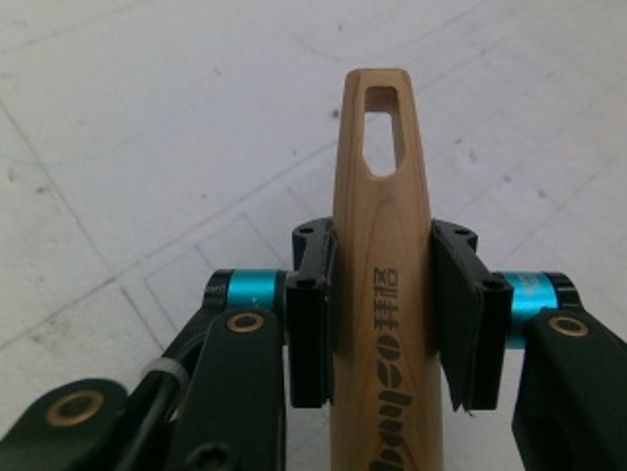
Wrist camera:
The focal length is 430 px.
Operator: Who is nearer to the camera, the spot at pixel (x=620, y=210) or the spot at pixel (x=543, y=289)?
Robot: the spot at pixel (x=543, y=289)
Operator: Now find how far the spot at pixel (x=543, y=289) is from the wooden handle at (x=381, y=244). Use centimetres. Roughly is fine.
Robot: around 3cm
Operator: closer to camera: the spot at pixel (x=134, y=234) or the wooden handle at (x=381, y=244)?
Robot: the wooden handle at (x=381, y=244)
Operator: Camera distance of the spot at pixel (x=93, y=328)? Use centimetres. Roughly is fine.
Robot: around 14cm
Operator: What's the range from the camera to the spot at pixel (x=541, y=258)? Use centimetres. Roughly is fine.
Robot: around 15cm
